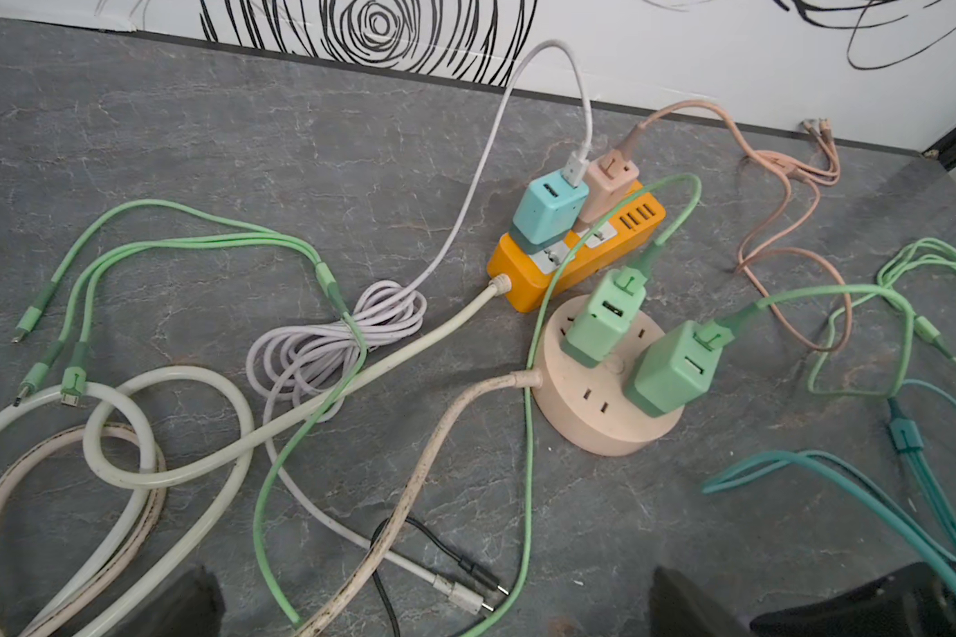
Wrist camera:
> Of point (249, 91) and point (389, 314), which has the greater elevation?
point (389, 314)
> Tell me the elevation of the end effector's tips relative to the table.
about 17.0 centimeters
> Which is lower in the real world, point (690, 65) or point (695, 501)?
point (695, 501)
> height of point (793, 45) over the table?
about 7.0 centimeters
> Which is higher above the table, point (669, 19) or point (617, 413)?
point (669, 19)
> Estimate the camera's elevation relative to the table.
about 27.5 centimeters
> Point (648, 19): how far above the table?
about 6.5 centimeters
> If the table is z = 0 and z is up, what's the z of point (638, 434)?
about 2.9 centimeters
